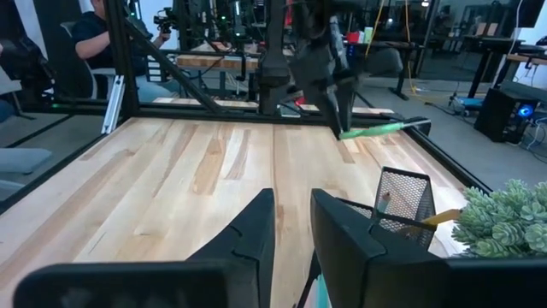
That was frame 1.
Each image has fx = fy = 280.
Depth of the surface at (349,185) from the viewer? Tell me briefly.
That's 48.6 cm.

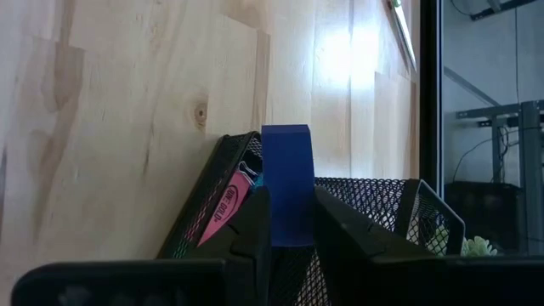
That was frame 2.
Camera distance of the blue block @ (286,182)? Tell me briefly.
It's about 10.3 cm away.

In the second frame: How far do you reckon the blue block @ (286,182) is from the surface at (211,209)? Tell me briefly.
Somewhere around 4.7 cm.

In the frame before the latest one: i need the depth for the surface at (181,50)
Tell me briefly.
It's about 183.3 cm away.

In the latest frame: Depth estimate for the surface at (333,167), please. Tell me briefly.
Around 23.6 cm.

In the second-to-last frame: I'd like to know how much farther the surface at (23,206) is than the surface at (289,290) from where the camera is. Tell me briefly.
The surface at (23,206) sits 9.2 cm further back.

